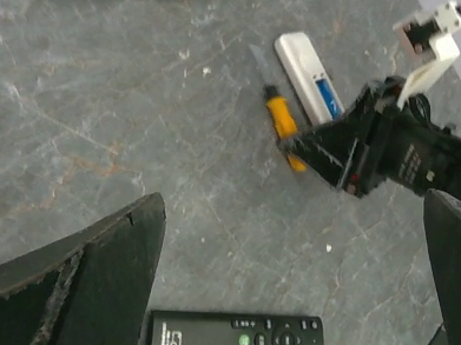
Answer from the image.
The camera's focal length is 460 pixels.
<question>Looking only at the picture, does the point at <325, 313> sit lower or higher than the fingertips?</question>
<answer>lower</answer>
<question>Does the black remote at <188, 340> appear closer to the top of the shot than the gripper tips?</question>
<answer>no</answer>
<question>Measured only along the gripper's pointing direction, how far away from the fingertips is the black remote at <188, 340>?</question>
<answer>1.7 cm</answer>
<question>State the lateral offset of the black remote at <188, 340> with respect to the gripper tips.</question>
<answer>left 7.2 cm</answer>
